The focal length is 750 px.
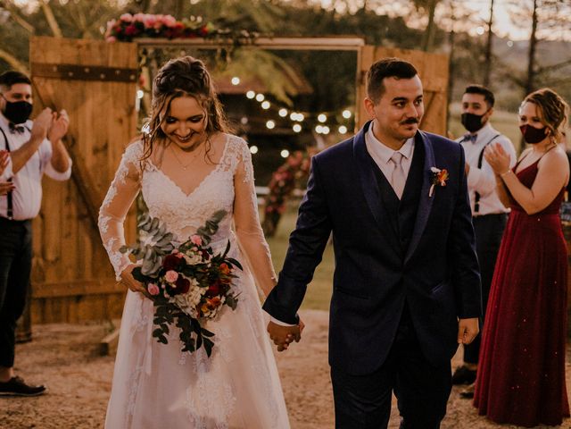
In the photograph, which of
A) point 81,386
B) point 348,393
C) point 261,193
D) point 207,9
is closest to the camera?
point 348,393

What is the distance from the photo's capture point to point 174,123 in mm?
3545

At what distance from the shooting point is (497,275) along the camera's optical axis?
5195 millimetres

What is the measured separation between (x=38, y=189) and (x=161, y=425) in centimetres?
302

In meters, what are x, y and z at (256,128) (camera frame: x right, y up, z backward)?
(-1.07, 3.19, -27.69)

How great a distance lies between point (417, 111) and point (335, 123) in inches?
920

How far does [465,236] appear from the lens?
317cm

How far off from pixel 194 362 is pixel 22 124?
3309 millimetres

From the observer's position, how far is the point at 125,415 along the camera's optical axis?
3529 millimetres

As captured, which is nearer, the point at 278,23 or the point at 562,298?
the point at 562,298

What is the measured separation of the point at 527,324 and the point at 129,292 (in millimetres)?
2726

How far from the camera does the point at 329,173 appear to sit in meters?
3.16

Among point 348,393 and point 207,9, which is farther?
point 207,9

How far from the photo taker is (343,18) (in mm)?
28688

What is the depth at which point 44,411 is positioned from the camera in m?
5.31

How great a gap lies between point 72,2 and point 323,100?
16.4 meters

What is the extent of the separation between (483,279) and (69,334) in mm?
4155

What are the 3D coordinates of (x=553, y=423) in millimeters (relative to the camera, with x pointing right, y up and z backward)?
(1786, -1388, -4980)

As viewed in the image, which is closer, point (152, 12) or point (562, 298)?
point (562, 298)

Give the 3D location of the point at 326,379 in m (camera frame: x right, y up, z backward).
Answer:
(0.34, -1.36, -6.20)

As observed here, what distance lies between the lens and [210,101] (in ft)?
11.9

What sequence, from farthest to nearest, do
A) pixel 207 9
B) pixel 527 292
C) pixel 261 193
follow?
pixel 261 193
pixel 207 9
pixel 527 292

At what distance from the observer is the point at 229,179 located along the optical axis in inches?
146
